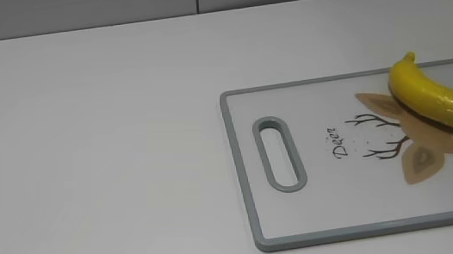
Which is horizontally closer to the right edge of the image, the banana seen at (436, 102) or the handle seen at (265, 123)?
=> the banana
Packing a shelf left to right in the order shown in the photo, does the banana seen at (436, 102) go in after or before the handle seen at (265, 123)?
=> after
